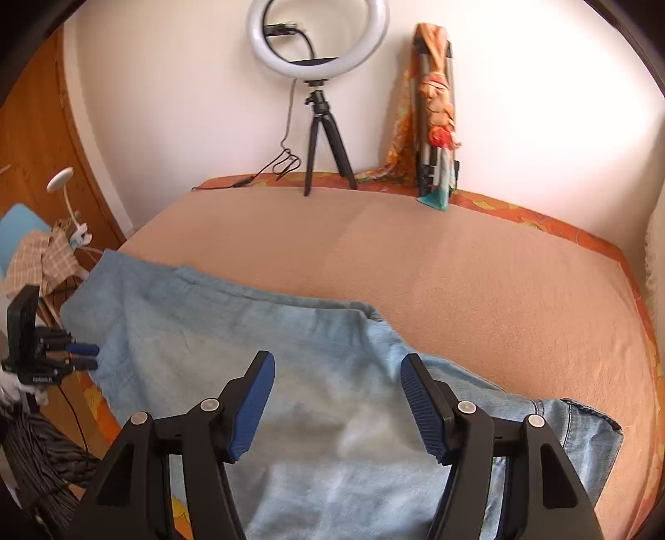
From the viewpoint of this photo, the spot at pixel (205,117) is 51 cm away.
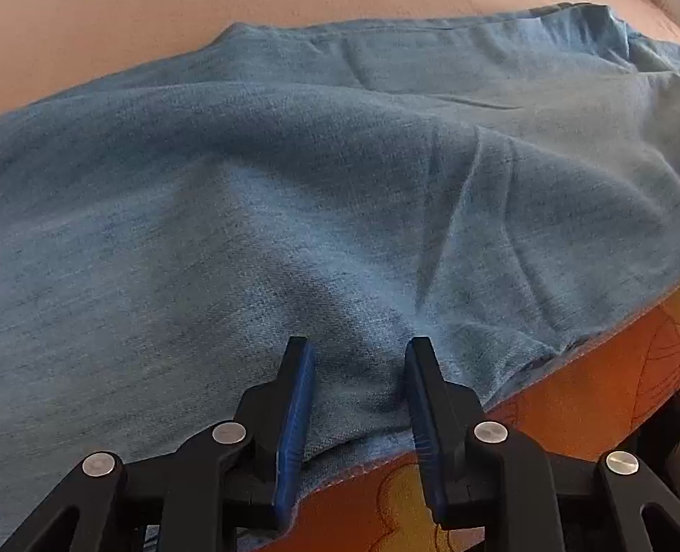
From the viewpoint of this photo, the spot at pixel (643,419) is 14 cm away.
